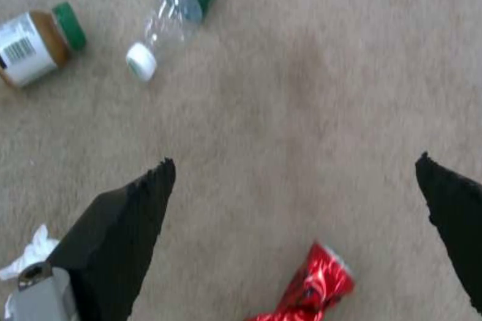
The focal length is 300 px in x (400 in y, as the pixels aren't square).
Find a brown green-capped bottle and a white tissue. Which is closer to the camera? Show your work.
Brown green-capped bottle: pixel (27, 48), depth ≈ 33.7 cm
White tissue: pixel (25, 254), depth ≈ 29.4 cm
Depths: 29.4 < 33.7
Closer to the camera: white tissue
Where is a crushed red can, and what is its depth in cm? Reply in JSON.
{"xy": [297, 312], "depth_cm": 28.2}
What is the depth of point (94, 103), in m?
0.37
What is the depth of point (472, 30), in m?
0.45
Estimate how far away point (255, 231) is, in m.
0.34
